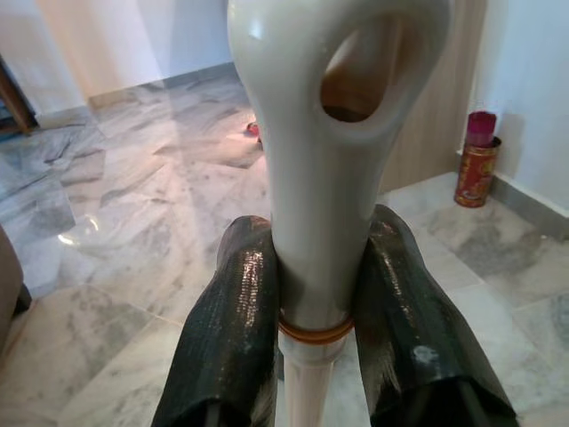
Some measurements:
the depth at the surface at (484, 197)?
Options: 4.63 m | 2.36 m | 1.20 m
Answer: 1.20 m
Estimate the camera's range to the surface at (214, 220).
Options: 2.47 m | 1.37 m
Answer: 1.37 m
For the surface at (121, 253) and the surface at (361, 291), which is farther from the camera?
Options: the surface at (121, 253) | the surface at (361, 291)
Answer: the surface at (121, 253)
